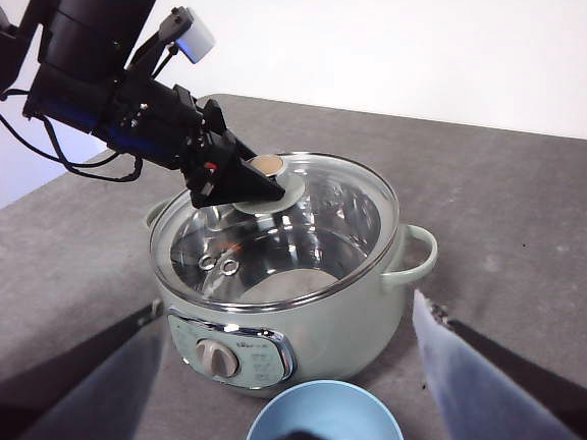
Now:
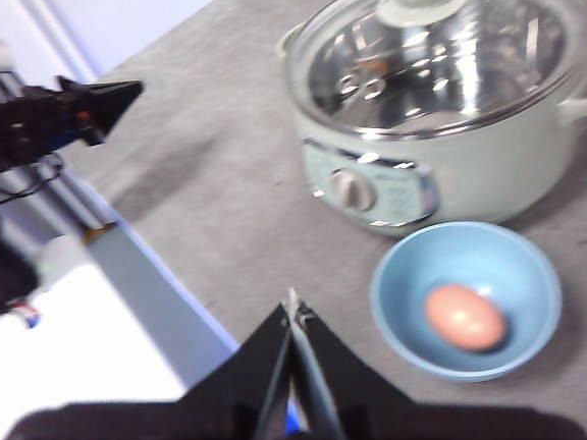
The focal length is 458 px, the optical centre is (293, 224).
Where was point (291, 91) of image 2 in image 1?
[156, 265]
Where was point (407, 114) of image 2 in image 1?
[264, 275]
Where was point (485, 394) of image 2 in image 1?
out of view
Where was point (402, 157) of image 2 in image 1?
[260, 327]
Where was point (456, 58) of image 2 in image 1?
[301, 228]
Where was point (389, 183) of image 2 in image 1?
[251, 350]
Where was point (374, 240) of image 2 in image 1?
[243, 403]
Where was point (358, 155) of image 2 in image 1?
[220, 326]
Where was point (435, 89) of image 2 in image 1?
[287, 252]
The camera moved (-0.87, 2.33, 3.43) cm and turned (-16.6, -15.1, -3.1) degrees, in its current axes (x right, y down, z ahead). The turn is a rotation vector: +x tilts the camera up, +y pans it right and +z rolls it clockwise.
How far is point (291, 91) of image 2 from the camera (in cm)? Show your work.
Same point in image 1: (156, 265)
Lens distortion: small
Without the rotation = (156, 265) rotated by (16.6, 15.1, 3.1) degrees = (282, 127)
Disparity in y = 127 - 91 = 36 px
Pixels from centre = 127 - 224 = -97 px
Depth = (focal length * move down - pixels from centre * move ahead) / disparity = (458 * 2.33 - (-97) * 3.43) / 36 = (1067.14 - (-332.71)) / 36 = 1399.85 / 36 = 38.9 cm
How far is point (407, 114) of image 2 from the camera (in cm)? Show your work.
Same point in image 1: (264, 275)
Lens distortion: small
Without the rotation = (264, 275) rotated by (16.6, 15.1, 3.1) degrees = (388, 142)
Disparity in y = 142 - 114 = 28 px
Pixels from centre = 142 - 224 = -82 px
Depth = (focal length * move down - pixels from centre * move ahead) / disparity = (458 * 2.33 - (-82) * 3.43) / 28 = (1067.14 - (-281.26)) / 28 = 1348.4 / 28 = 48.2 cm
